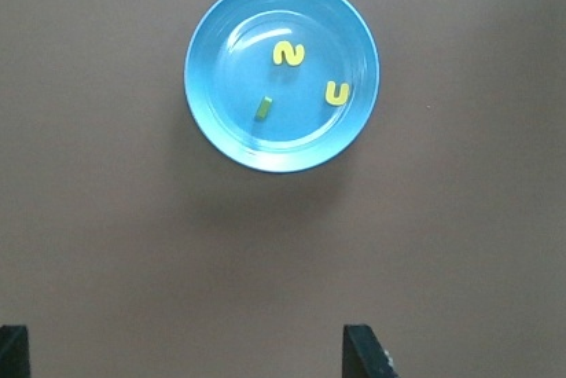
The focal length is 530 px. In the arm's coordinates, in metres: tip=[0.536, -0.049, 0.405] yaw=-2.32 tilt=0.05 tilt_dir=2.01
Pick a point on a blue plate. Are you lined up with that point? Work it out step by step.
Blue plate: pixel (264, 102)
Going straight down, the gripper lands at: (218, 147)
Error right in the image ~ 0.049 m
Error up in the image ~ 0.044 m
Image right, in the arm's axes = (cos(yaw), sin(yaw)) = (cos(-2.32), sin(-2.32)) = (-0.681, -0.732)
Image up, in the arm's axes = (-sin(yaw), cos(yaw)) = (0.732, -0.681)
Move = error right * image right + error up * image up = 0.049 * (-0.681, -0.732) + 0.044 * (0.732, -0.681) = (-0.001, -0.066) m
New position = tip + move = (0.536, -0.049) + (-0.001, -0.066) = (0.535, -0.115) m
Distance to move = sqrt((-0.001)**2 + (-0.066)**2) = 0.066 m
Lined up (within 0.02 m)? 0.066 >= 0.02, so no
